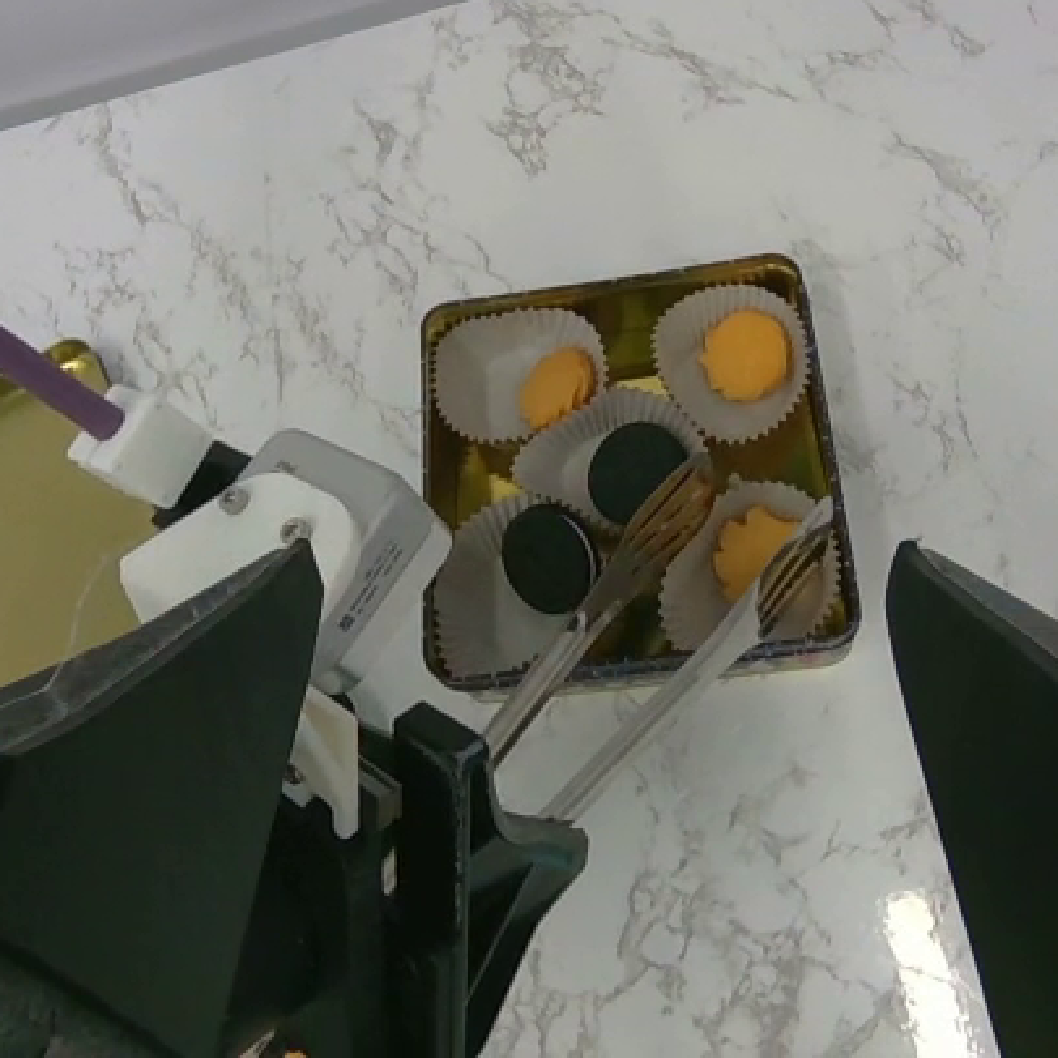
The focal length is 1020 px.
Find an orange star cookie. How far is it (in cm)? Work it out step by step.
Position in the image: (756, 549)
Edges: (719, 577), (773, 512)
Size in the image = √((773 - 719)² + (577 - 512)²) = 85 px
Actual size ≈ 3.5 cm
Distance from the camera = focal length · actual size / size in the image = 1020 · 3.5 / 85 = 42.0 cm
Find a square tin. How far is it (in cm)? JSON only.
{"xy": [837, 510], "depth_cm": 40.7}
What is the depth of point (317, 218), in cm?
55.9
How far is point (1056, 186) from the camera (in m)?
0.49
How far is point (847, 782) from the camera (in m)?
0.41
